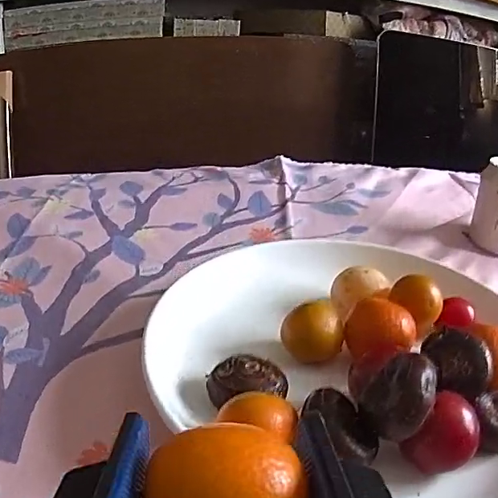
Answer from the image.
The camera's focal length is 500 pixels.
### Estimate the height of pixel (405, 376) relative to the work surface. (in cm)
6.3 cm

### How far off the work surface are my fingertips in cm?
10.0 cm

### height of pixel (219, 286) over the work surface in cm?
2.2 cm

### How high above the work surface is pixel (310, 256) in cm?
2.2 cm

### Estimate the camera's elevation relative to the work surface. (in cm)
20.3 cm

